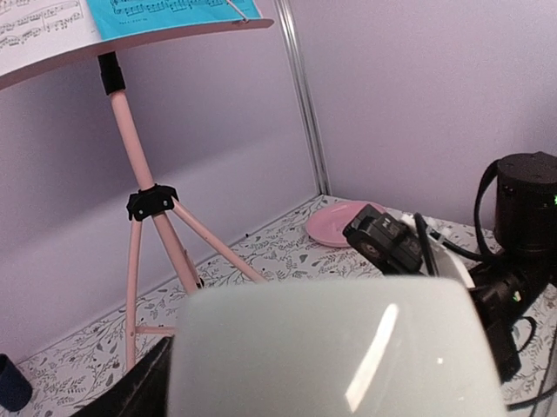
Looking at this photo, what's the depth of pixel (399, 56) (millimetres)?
Roughly 585 mm.

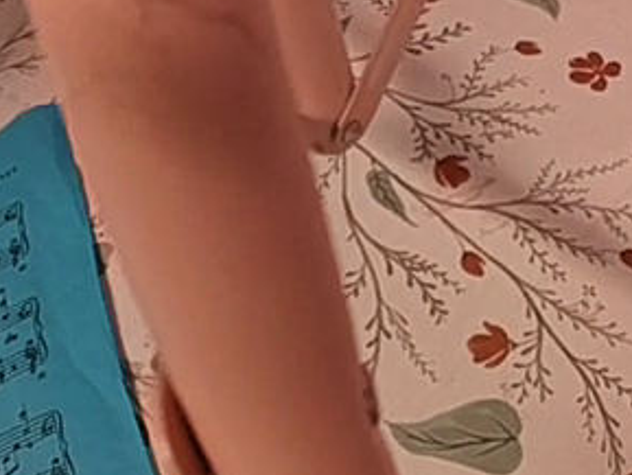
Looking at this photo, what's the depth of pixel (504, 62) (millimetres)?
Roughly 234 mm.

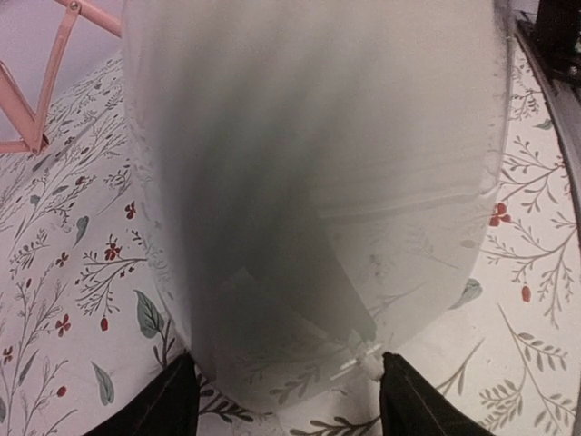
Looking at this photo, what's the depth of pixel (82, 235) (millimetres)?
Roughly 191 mm.

